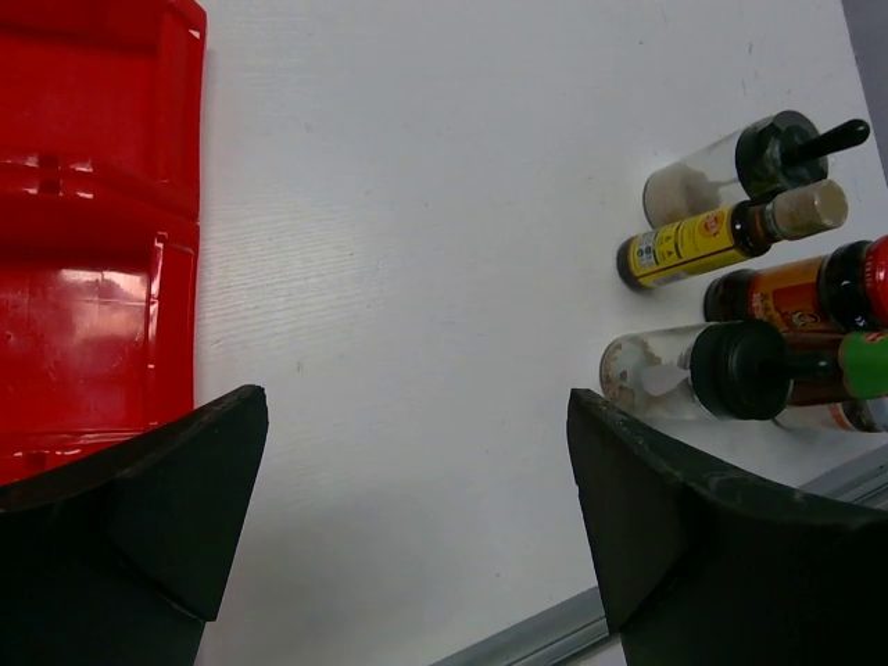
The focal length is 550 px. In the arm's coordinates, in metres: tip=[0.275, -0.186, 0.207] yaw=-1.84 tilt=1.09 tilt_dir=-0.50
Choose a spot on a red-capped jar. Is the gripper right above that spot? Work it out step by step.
Red-capped jar: pixel (834, 292)
Where the gripper would land: (295, 412)
Gap right in the picture ≈ 0.328 m
Gap up in the picture ≈ 0.081 m
Picture right, in the arm's axes = (cos(yaw), sin(yaw)) = (cos(-1.84), sin(-1.84)) = (-0.266, -0.964)
Picture up, in the arm's axes = (-sin(yaw), cos(yaw)) = (0.964, -0.266)
Move = gap right · picture right + gap up · picture up = 0.328 · (-0.266, -0.964) + 0.081 · (0.964, -0.266) = (-0.009, -0.338) m
Goal = tip + move = (0.275, -0.186) + (-0.009, -0.338) = (0.266, -0.524) m
Distance to move = √((-0.009)² + (-0.338)²) = 0.338 m
Lined up (within 0.02 m)? 0.338 ≥ 0.02, so no
